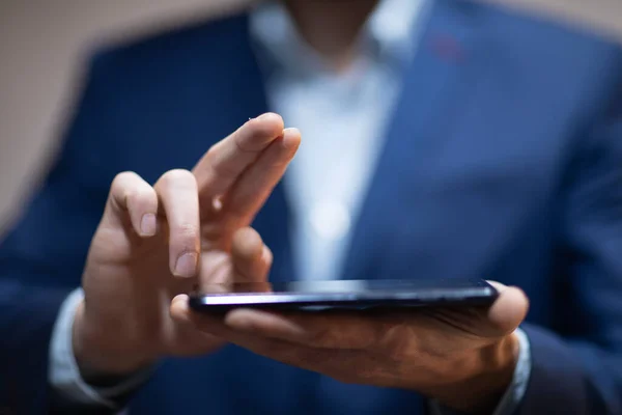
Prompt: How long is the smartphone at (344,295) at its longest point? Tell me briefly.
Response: close to 150 millimetres

